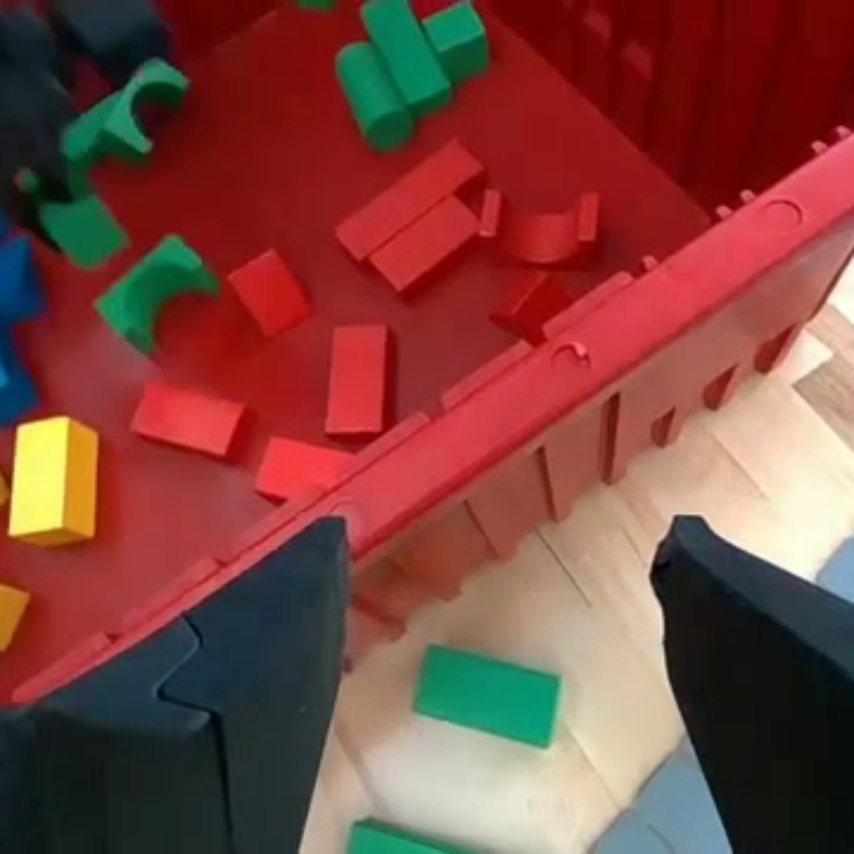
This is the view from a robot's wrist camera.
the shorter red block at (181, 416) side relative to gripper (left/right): Left.
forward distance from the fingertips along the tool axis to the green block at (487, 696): 185mm.
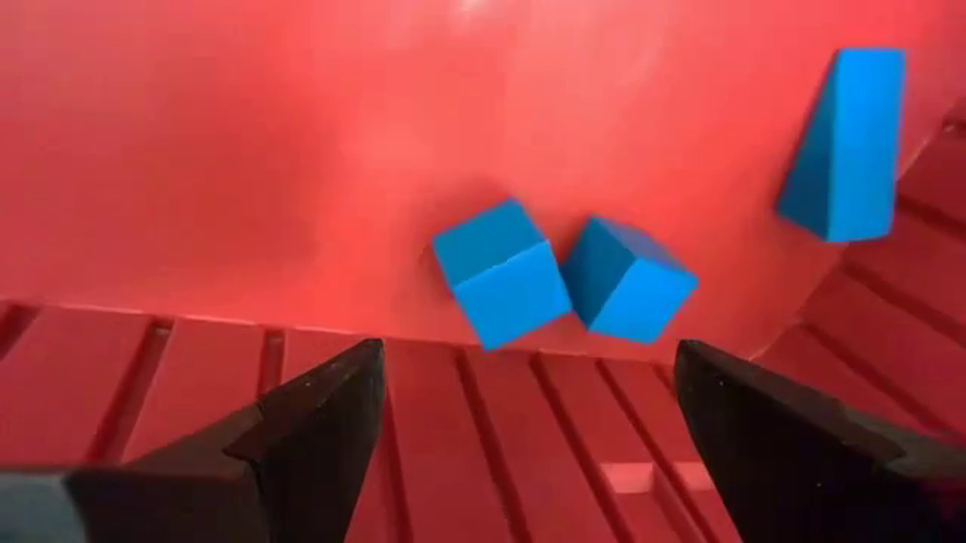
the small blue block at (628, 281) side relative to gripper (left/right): Right.
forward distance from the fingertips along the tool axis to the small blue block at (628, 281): 49mm.
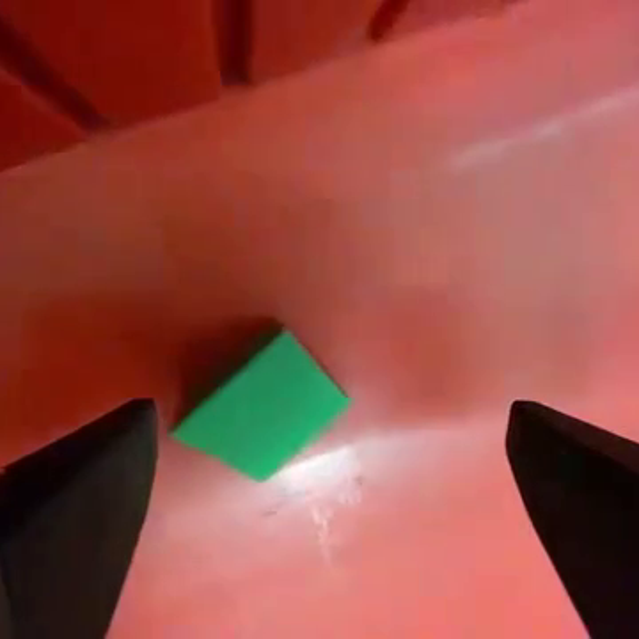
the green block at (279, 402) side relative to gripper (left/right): Left.
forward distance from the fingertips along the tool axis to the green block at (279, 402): 20mm.
